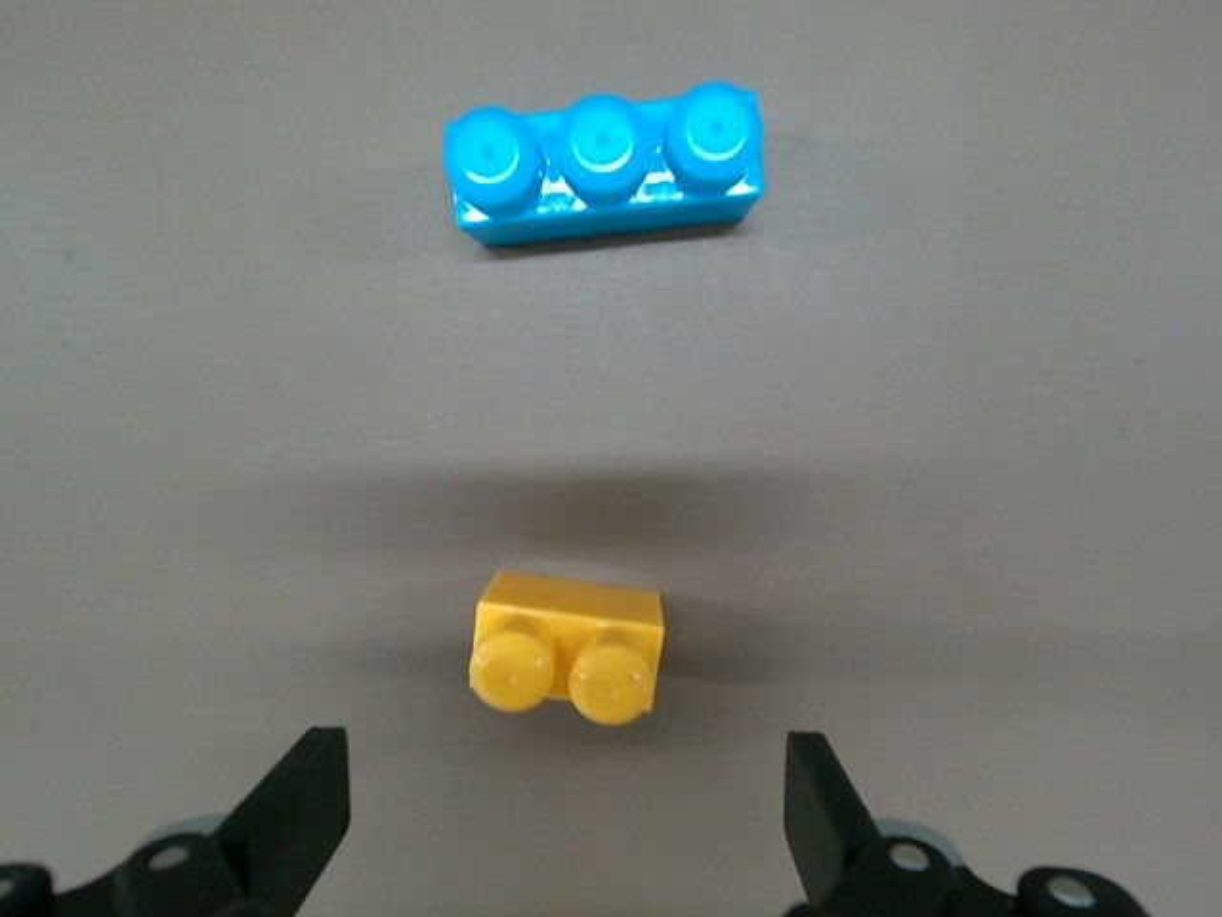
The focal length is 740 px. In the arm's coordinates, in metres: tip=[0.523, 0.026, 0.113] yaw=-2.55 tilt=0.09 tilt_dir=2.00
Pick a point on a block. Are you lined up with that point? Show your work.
Block: at (575, 640)
Spot straight below the gripper: (590, 604)
Gap right in the picture ≈ -0.005 m
Gap up in the picture ≈ -0.009 m
Picture right, in the arm's axes = (cos(yaw), sin(yaw)) = (cos(-2.55), sin(-2.55)) = (-0.830, -0.558)
Picture up, in the arm's axes = (-sin(yaw), cos(yaw)) = (0.558, -0.830)
Move = gap right × picture right + gap up × picture up = -0.005 × (-0.830, -0.558) + (-0.009) × (0.558, -0.830) = (-0.001, 0.010) m
Target = tip + move = (0.523, 0.026) + (-0.001, 0.010) = (0.522, 0.036) m
Distance to move = √((-0.001)² + 0.010²) = 0.010 m
Lined up (within 0.02 m)? 0.010 < 0.02, so yes
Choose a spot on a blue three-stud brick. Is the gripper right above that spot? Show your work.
Blue three-stud brick: at (608, 163)
Spot straight below the gripper: (590, 604)
Gap right in the picture ≈ 0.010 m
Gap up in the picture ≈ 0.138 m
Picture right, in the arm's axes = (cos(yaw), sin(yaw)) = (cos(-2.55), sin(-2.55)) = (-0.830, -0.558)
Picture up, in the arm's axes = (-sin(yaw), cos(yaw)) = (0.558, -0.830)
Move = gap right × picture right + gap up × picture up = 0.010 × (-0.830, -0.558) + 0.138 × (0.558, -0.830) = (0.069, -0.120) m
Target = tip + move = (0.523, 0.026) + (0.069, -0.120) = (0.592, -0.094) m
Distance to move = √(0.069² + (-0.120)²) = 0.138 m
Lined up (within 0.02 m)? 0.138 ≥ 0.02, so no
